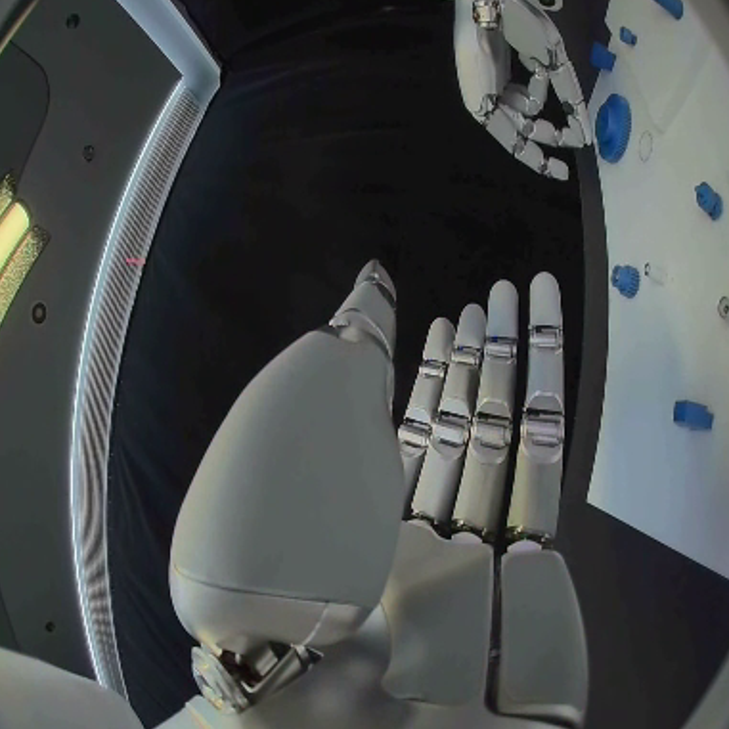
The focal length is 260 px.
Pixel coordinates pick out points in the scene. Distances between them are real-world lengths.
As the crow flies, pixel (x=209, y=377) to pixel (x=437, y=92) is 41.7 inches.
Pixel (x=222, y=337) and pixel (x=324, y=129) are 26.6 inches apart.
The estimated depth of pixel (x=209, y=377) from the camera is 29.3 inches.
